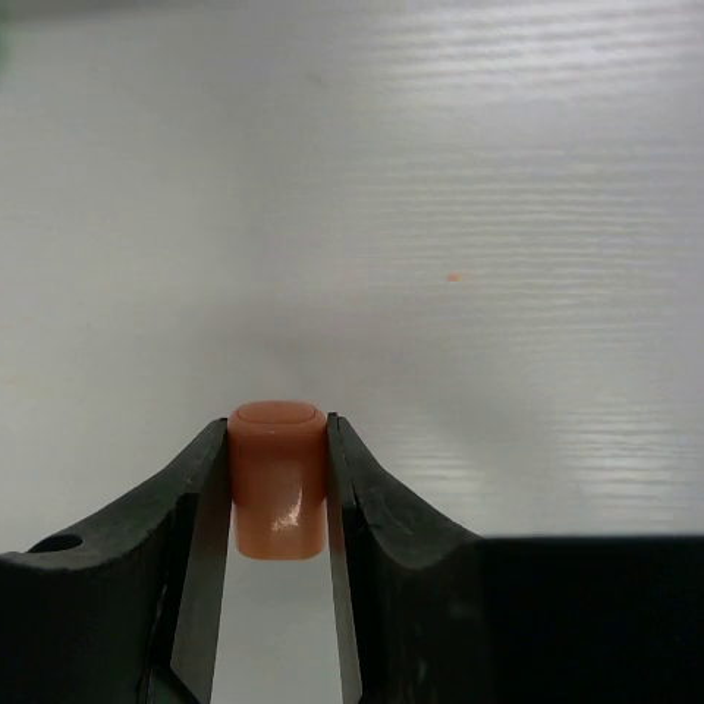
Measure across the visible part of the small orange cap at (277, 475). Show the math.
True size ≈ 3.9 cm
Opposite edges: (277, 401), (277, 559)
Size in pixels = 559 - 401 = 158 px
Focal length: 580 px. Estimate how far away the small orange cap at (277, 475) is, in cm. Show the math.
Depth = focal length × true size / size in pixels = 580 × 3.9 / 158 = 14.3 cm
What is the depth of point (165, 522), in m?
0.083
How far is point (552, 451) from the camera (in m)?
0.197
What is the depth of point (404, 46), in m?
0.172
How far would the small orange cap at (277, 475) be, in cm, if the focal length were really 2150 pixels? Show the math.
Depth = focal length × true size / size in pixels = 2150 × 3.9 / 158 = 53.1 cm
